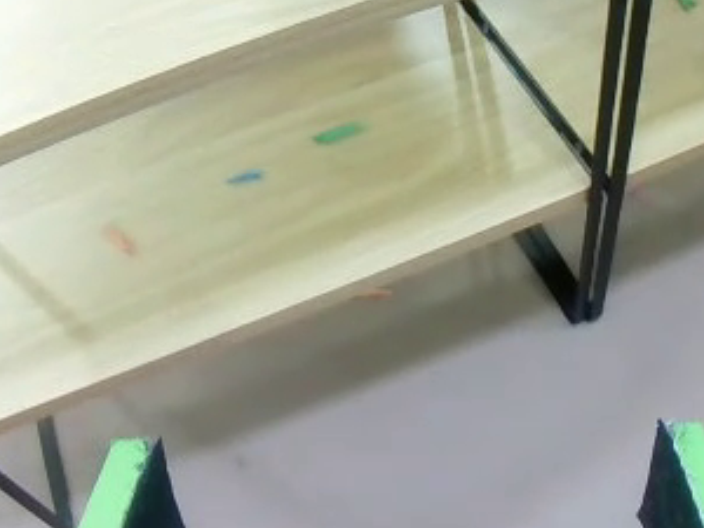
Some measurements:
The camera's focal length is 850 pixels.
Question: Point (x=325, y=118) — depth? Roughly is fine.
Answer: About 0.54 m.

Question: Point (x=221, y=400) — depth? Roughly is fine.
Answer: About 0.61 m.

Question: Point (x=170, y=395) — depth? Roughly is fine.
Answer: About 0.62 m.

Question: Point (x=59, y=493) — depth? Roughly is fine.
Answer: About 0.58 m.

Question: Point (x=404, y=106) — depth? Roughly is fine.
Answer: About 0.53 m.

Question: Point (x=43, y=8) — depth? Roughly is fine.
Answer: About 0.35 m.

